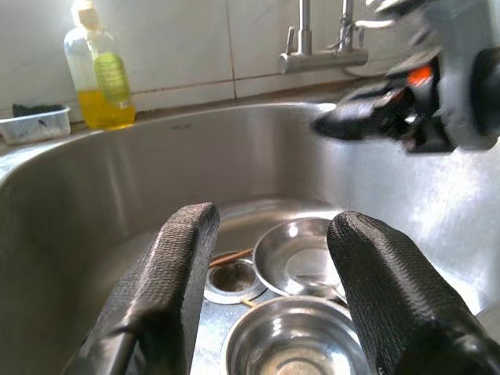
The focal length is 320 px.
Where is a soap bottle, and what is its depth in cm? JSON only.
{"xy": [91, 48], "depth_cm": 41.7}
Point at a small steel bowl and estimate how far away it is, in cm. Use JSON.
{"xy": [299, 335], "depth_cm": 32.6}
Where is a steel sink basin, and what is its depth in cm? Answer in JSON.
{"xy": [86, 199], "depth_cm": 41.6}
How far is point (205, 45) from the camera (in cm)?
53.4
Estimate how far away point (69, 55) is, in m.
0.42
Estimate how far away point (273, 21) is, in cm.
56.8
